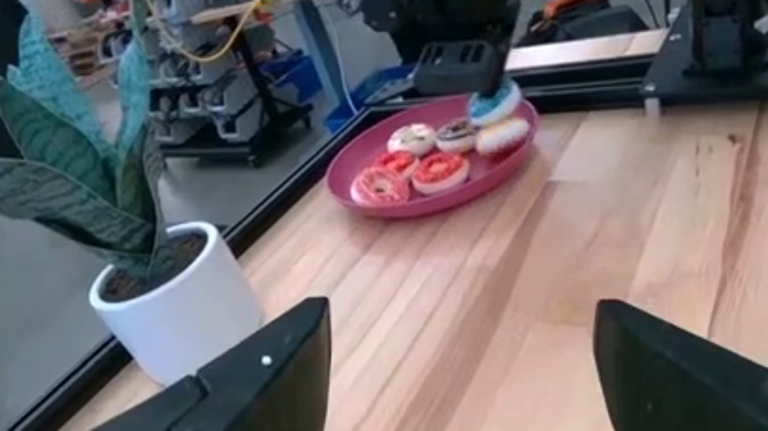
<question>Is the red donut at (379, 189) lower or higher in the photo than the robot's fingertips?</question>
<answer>higher</answer>
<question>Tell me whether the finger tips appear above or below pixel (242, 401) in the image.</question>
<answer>above</answer>
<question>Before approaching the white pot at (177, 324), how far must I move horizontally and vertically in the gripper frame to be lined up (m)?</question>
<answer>0.165 meters left and 0.142 meters down</answer>
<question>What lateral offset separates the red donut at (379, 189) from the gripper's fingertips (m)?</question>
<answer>0.039 meters left</answer>
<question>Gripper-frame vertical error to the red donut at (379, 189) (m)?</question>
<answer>0.094 meters down</answer>
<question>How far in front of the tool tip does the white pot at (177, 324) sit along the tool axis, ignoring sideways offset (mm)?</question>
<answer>257 millimeters</answer>
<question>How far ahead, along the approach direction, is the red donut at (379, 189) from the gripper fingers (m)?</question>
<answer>0.409 meters</answer>
